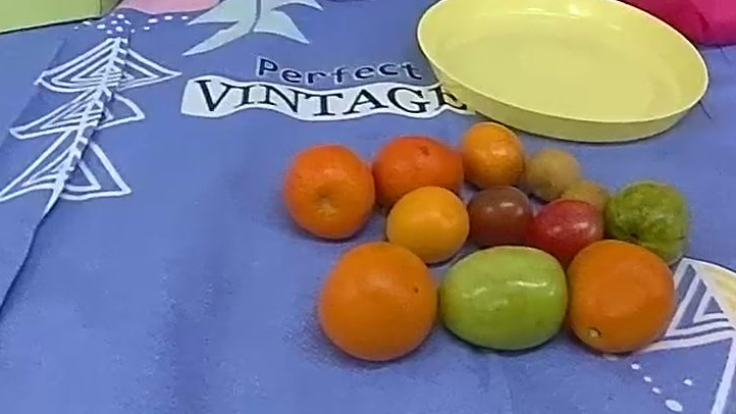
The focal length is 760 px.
1. The empty yellow plate at (562, 74) should sit in the middle of the final image. Adding canvas is not allowed, only trimming: which side, left or right?
Left
2. After the wrist spins the camera 360 degrees about its viewing axis, where does the green fruit at (504, 298) appear, right or left?
Right
